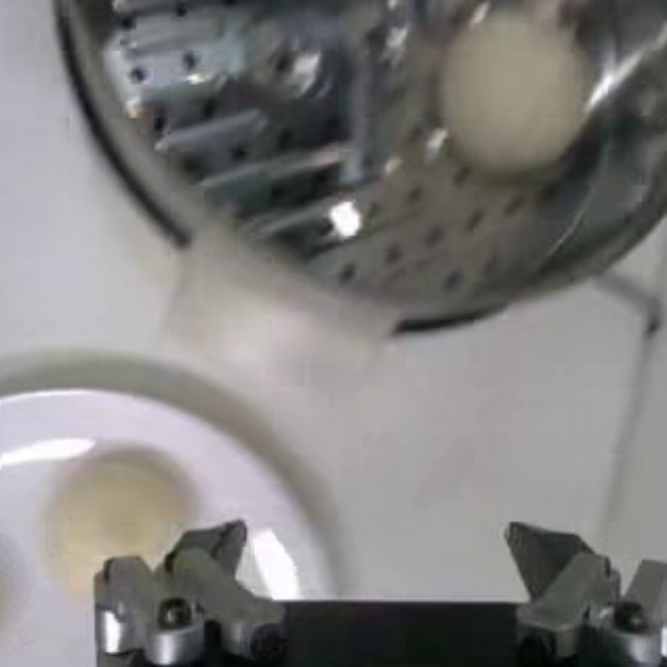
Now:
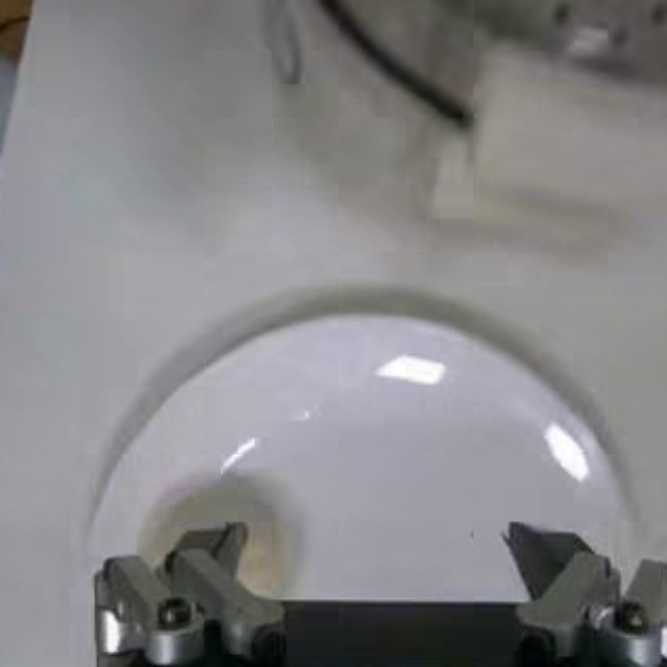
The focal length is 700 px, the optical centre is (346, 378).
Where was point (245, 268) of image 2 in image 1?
[13, 318]
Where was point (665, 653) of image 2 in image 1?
on the gripper
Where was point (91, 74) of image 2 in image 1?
out of view
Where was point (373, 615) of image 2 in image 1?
on the gripper
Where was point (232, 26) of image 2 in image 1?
[54, 72]
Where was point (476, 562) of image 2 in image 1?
hidden
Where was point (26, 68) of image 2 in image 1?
out of view
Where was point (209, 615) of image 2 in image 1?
on the gripper
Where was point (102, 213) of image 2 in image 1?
out of view
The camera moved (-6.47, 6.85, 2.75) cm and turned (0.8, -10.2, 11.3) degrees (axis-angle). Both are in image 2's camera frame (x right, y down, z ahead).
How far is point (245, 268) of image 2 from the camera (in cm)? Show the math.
In image 1: (13, 318)
Lens distortion: small
Corrected for the turn = (13, 318) rotated by (-0.8, 10.2, -11.3) degrees = (151, 382)
Shift in y = 382 - 268 = 114 px
Pixels from centre = 382 - 378 = 4 px
Depth = (focal length * move down - pixels from centre * move ahead) / shift = (700 * 6.85 - 4 * 2.75) / 114 = (4795 - 11) / 114 = 4784 / 114 = 42.0 cm
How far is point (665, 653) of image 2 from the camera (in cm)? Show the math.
In image 1: it moves with the camera, so can't triangulate
Estimated depth ≈ 15.1 cm
